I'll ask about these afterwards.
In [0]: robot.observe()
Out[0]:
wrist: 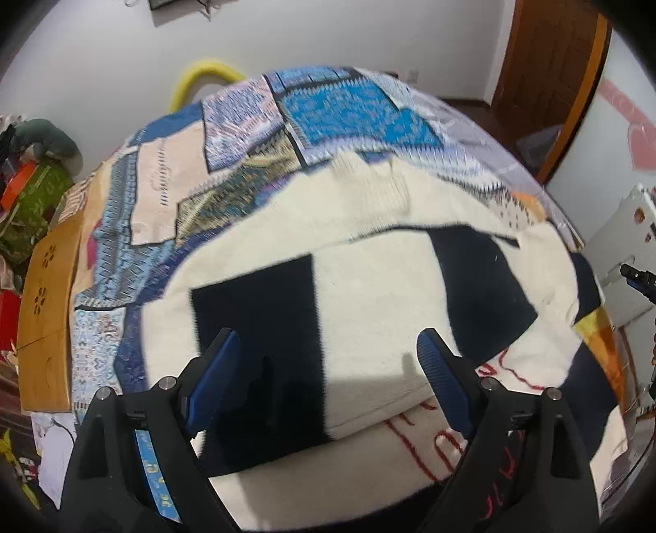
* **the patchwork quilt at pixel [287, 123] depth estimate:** 38.3 centimeters
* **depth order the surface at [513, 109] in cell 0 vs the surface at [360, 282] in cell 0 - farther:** the surface at [513, 109] in cell 0
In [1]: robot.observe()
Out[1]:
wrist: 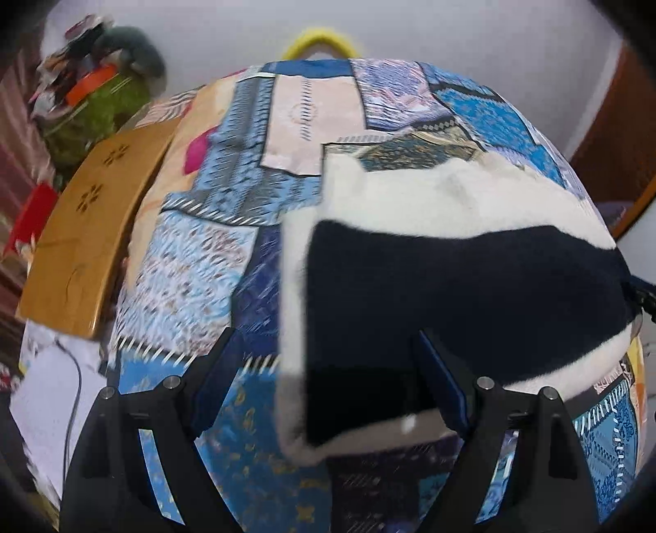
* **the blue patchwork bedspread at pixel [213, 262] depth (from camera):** 21.1 centimeters
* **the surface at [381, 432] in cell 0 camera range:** 12.3 centimeters
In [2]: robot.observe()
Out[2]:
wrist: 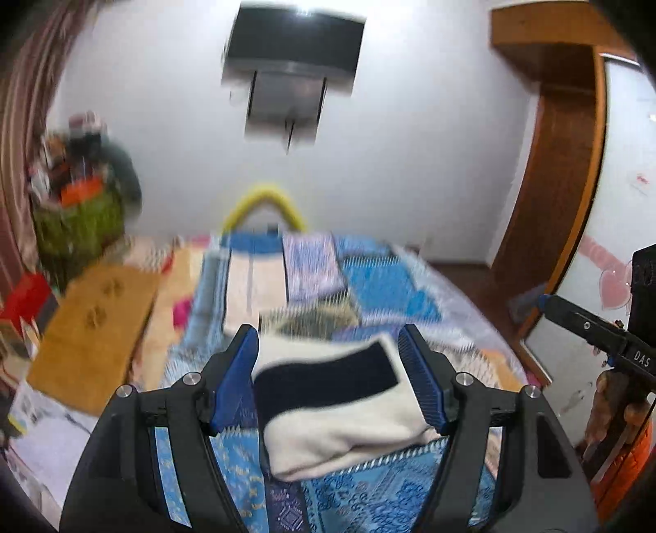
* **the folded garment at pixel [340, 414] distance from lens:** 25.0 centimeters
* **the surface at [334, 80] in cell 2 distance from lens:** 118.8 centimeters
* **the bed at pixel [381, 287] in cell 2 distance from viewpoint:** 73.6 centimeters
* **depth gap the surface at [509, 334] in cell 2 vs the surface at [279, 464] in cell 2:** 120.0 centimeters
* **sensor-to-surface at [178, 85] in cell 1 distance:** 94.8 centimeters
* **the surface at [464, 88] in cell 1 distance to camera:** 41.9 centimeters
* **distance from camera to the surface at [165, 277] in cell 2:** 63.3 centimeters
